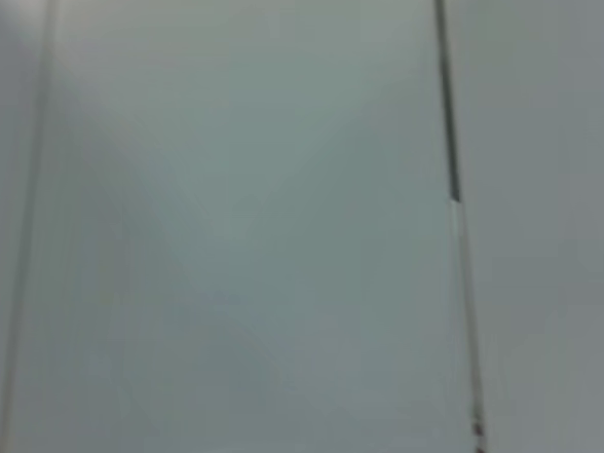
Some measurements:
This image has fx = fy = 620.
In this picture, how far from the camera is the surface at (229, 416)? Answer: 46.3 cm
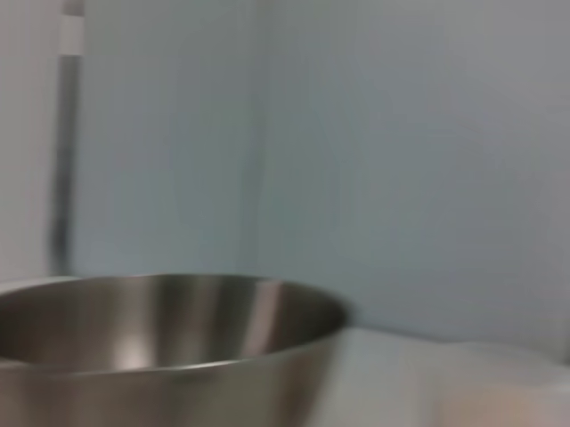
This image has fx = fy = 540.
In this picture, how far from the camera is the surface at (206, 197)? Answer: 78.6 cm
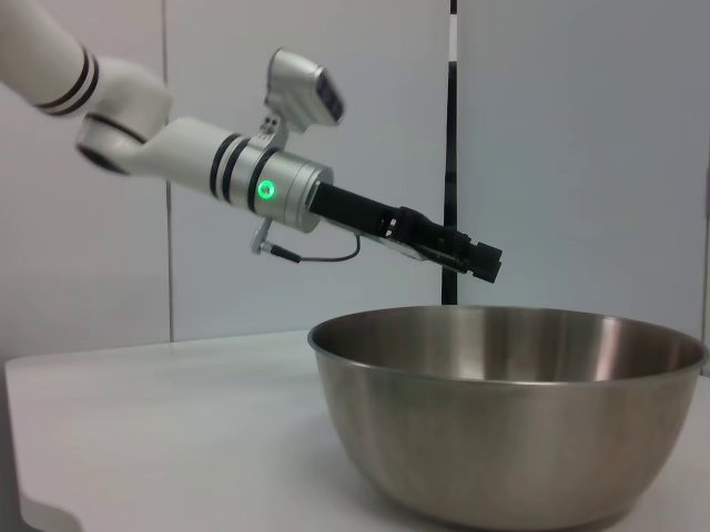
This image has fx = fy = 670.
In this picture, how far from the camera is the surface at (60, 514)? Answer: 37.5 cm
